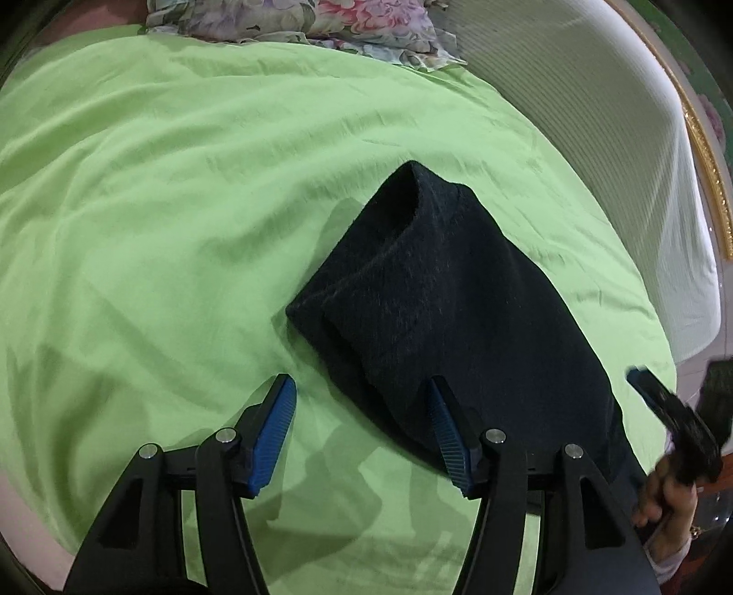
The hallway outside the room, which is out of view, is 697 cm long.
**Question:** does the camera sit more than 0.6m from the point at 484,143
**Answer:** No

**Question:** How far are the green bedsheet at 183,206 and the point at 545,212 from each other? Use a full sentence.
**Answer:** The straight-line distance between the green bedsheet at 183,206 and the point at 545,212 is 0.411m.

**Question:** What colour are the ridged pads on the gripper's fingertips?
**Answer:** The ridged pads are blue.

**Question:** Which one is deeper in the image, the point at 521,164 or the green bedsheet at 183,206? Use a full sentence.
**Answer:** Checking the green bedsheet at 183,206 against the point at 521,164, the farther from the camera turns out to be the point at 521,164.

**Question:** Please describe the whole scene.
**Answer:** A dark piece of fabric lies folded on a bed, with the robot's gripper reaching in from the bottom of the view. There is patterned fabric with ruffled edges at the top and a pale, ribbed surface at the upper right. At the right edge, a hand is holding a dark device.

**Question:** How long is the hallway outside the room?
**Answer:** The hallway is 697 cm long.

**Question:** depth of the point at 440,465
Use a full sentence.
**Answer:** The depth at the point at 440,465 is 0.139m.

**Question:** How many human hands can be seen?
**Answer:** One hand.

